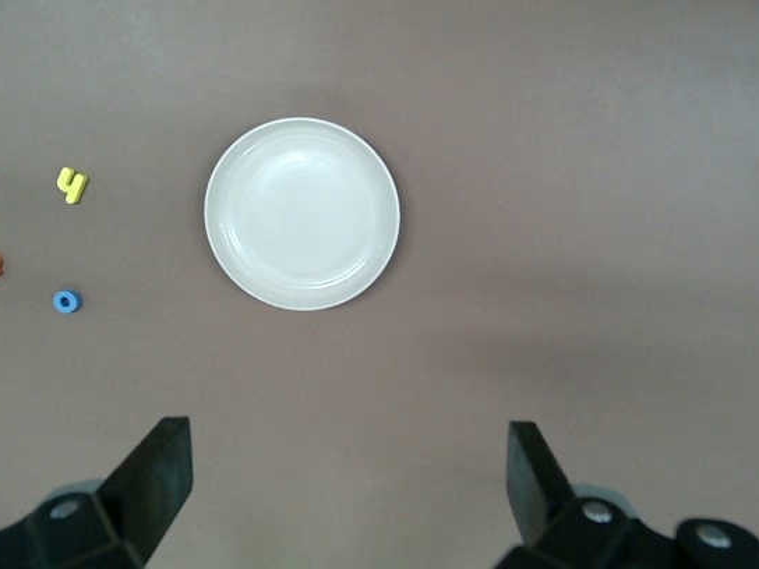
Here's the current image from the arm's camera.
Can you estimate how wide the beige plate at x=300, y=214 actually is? approximately 20.0 centimetres
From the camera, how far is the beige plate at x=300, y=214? approximately 57.0 centimetres
